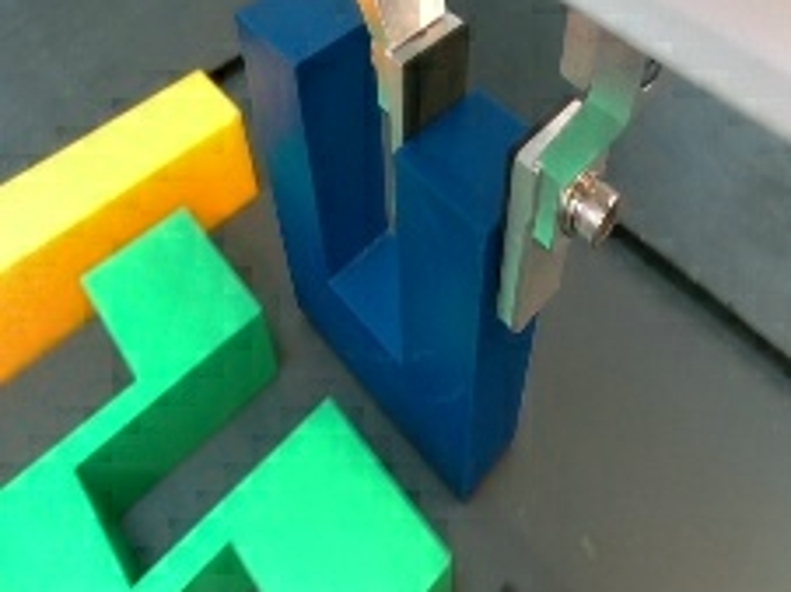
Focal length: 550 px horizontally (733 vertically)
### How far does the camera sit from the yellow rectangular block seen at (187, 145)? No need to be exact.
About 24 centimetres from the camera.

